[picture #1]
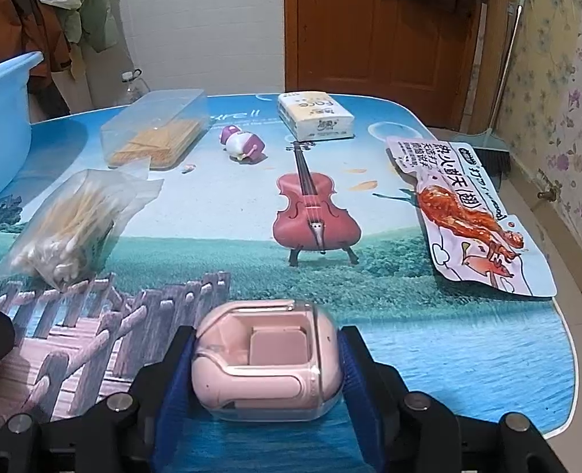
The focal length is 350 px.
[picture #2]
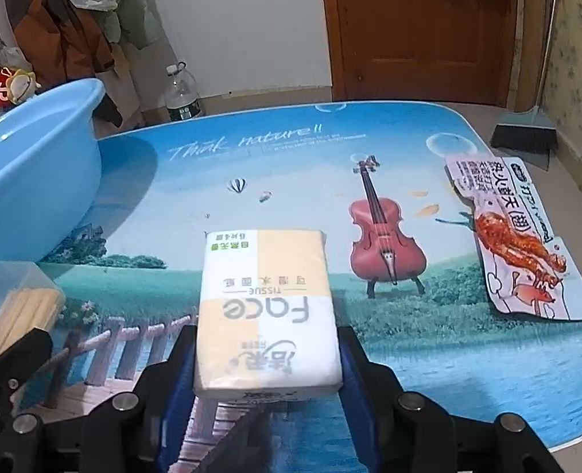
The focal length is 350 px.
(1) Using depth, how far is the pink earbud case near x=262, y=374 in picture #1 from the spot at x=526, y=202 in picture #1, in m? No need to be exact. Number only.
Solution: 1.45
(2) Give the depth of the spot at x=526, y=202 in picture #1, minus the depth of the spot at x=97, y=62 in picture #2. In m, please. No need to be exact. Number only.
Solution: 0.16
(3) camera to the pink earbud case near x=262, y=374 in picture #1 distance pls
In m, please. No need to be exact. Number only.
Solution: 0.09
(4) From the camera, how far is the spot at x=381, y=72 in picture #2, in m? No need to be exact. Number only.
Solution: 1.46
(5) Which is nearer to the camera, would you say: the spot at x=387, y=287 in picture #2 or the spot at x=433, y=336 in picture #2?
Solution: spot at x=433, y=336 in picture #2
